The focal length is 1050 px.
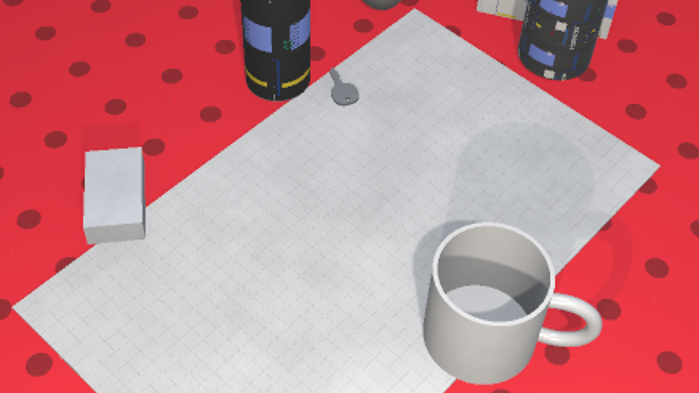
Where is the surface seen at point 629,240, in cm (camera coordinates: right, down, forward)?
(20.8, 3.3, 78.1)

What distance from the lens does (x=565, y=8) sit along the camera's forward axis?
0.807 meters

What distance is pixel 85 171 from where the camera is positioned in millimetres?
777

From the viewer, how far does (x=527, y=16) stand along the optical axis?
84.9 cm

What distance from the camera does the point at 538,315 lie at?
2.141ft

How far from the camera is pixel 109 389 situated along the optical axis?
696 mm

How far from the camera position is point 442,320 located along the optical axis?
2.202 feet

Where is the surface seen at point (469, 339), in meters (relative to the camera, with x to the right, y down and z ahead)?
(0.075, 0.089, 0.664)

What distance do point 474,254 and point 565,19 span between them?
0.221 m

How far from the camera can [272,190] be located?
797 millimetres

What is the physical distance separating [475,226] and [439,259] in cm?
3.5

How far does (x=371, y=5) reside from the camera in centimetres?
90.6

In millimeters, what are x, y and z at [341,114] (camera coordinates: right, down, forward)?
(-6, -66, 845)

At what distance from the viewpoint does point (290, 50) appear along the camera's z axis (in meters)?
0.803
